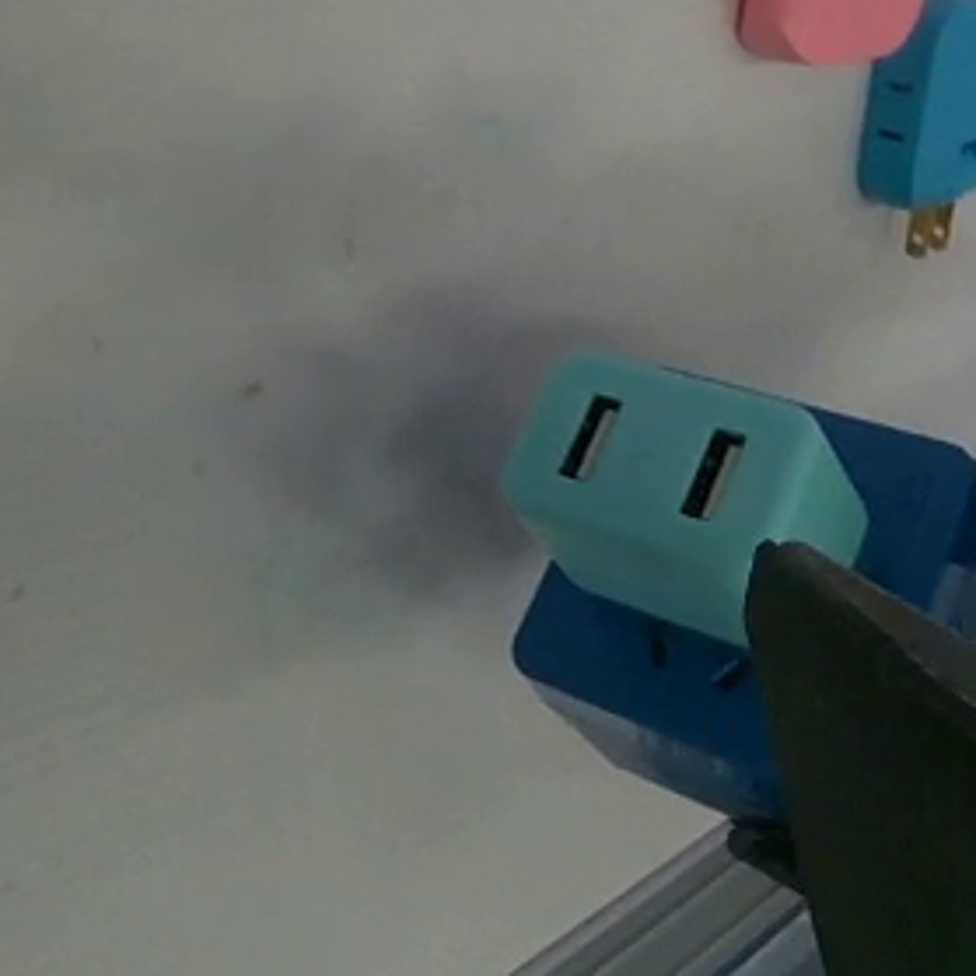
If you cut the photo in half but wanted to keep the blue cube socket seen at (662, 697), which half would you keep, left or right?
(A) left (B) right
B
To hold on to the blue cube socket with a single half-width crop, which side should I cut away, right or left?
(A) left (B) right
A
